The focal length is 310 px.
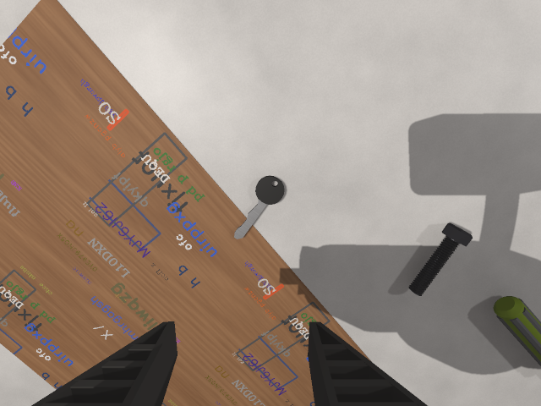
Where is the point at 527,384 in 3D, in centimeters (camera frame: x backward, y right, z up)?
(-24.0, 20.0, -14.1)

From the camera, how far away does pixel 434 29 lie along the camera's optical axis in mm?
175

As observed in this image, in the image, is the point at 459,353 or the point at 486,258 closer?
the point at 486,258

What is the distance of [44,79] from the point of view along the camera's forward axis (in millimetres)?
188

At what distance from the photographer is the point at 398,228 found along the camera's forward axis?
20.8 cm

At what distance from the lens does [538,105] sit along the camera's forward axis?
0.605ft

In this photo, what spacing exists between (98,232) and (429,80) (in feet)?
0.771

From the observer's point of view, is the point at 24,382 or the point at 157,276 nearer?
the point at 157,276

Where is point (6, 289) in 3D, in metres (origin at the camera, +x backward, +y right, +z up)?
(-0.230, -0.196, -0.064)

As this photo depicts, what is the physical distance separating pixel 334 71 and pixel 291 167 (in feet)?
0.205

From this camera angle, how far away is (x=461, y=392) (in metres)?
0.244

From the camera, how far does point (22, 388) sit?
0.842 feet

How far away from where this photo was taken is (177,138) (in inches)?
7.71

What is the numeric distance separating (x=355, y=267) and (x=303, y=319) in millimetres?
55

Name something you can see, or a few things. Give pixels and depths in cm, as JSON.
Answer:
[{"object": "bolt", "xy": [439, 257], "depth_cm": 20.1}, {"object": "key", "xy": [265, 199], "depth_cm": 20.2}]

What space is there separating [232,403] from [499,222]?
9.56 inches

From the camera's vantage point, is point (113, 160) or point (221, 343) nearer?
point (113, 160)

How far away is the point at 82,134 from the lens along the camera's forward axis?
19.7 cm
